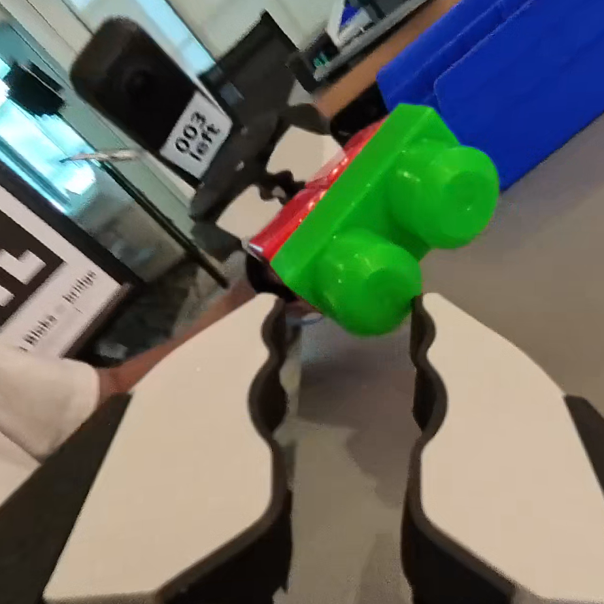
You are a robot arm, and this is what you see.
Q: Determine the additional camera distance of the surface at (493, 17) over the surface at (313, 348). Use mm.
A: 93 millimeters
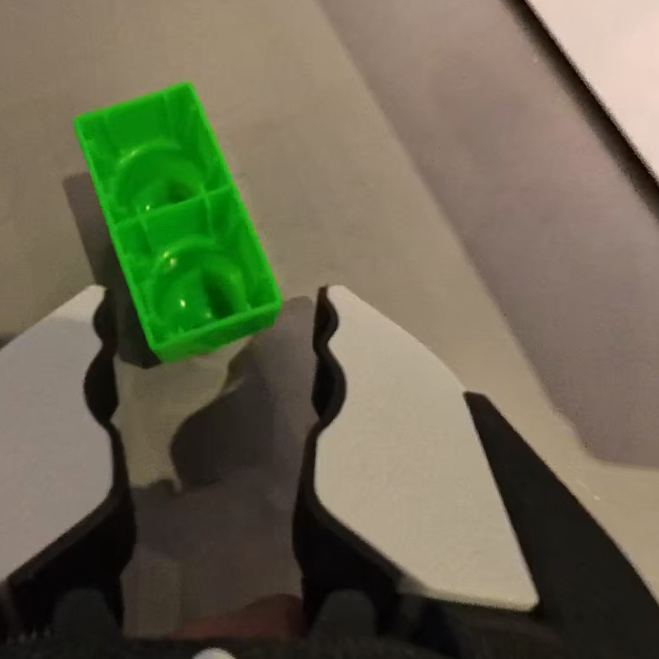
Q: Determine the additional camera distance of the surface at (237, 72) over the surface at (416, 601). Use mm.
A: 108 millimeters
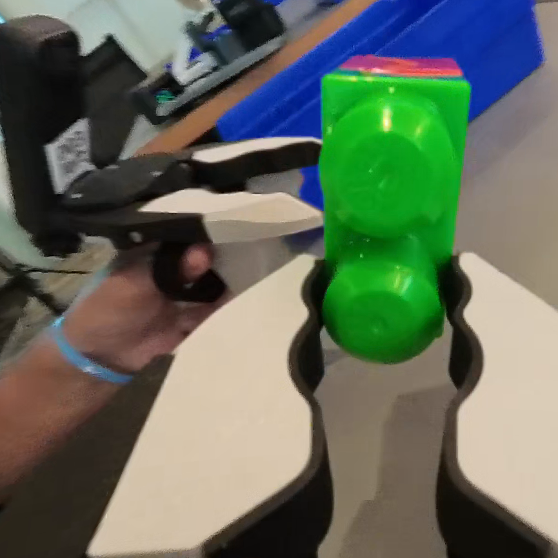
Q: Determine the additional camera distance of the surface at (17, 312) over the surface at (427, 403). Use mm.
A: 4139 millimeters
